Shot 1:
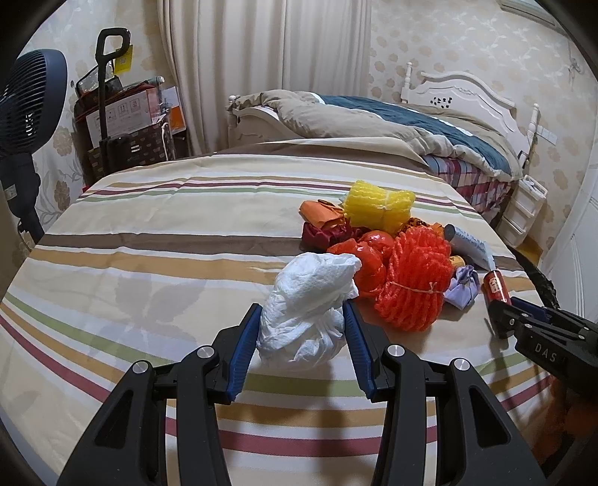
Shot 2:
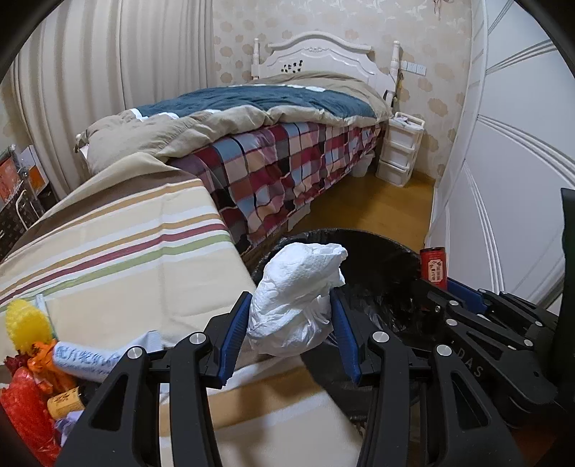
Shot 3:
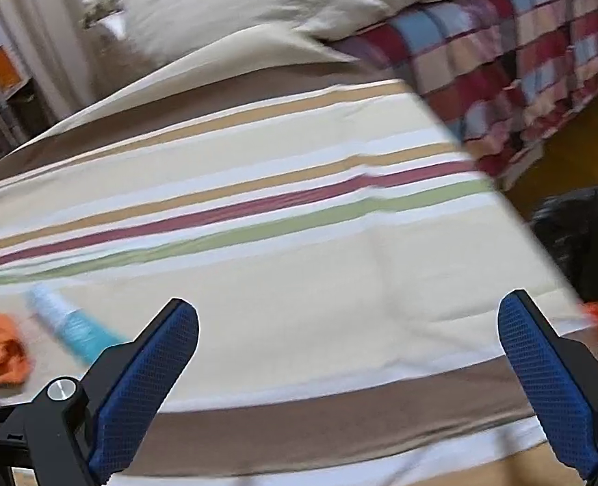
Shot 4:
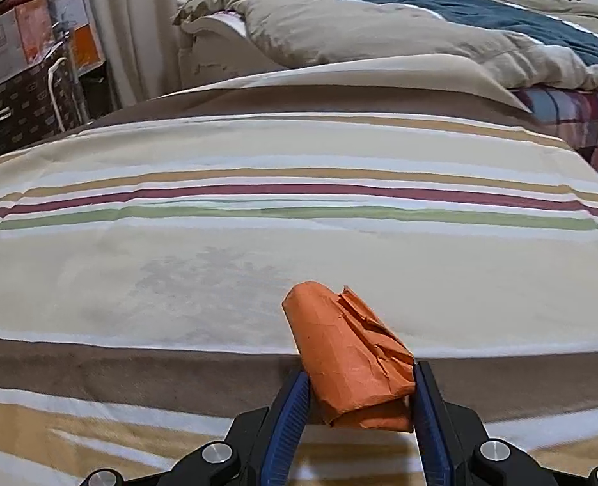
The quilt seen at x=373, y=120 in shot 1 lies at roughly 55 cm from the camera.
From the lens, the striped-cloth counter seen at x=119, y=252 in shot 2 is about 19 cm away.
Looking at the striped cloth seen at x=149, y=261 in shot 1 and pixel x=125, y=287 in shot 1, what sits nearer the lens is pixel x=125, y=287 in shot 1.
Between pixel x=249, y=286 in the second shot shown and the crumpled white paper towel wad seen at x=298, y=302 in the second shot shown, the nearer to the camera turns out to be the crumpled white paper towel wad seen at x=298, y=302 in the second shot shown.
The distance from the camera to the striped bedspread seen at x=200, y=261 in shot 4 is 20 cm.
